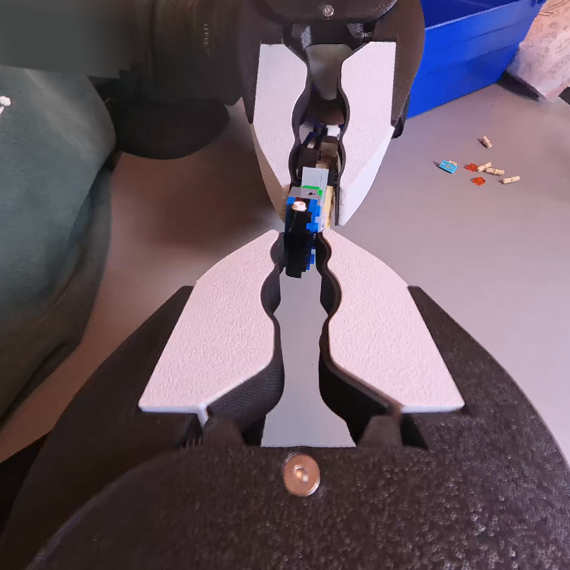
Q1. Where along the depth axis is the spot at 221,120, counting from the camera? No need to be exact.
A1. about 0.37 meters

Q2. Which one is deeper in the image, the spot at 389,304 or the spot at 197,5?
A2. the spot at 197,5

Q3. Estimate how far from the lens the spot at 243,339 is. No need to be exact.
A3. about 0.08 meters

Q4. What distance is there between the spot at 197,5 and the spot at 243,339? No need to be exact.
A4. about 0.36 meters

